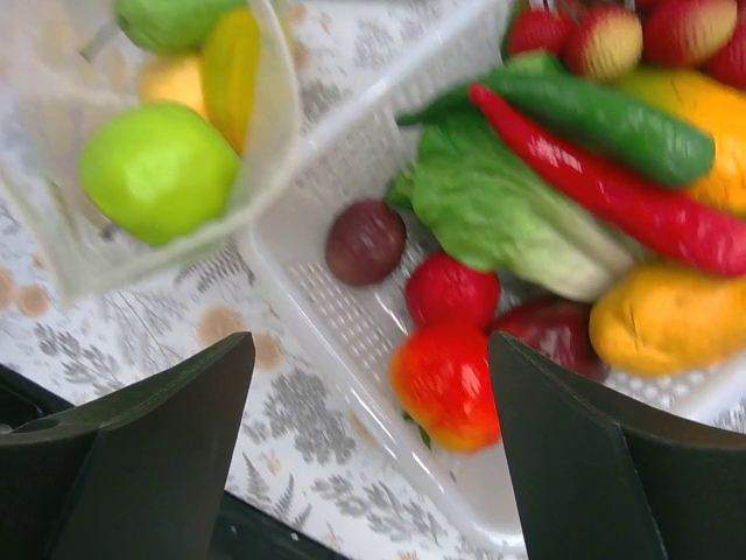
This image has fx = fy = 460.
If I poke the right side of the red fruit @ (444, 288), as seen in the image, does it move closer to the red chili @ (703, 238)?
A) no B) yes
A)
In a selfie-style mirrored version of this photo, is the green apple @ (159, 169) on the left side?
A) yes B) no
B)
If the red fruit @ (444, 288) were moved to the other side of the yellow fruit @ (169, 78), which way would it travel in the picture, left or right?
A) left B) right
A)
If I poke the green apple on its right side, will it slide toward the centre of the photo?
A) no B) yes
A)
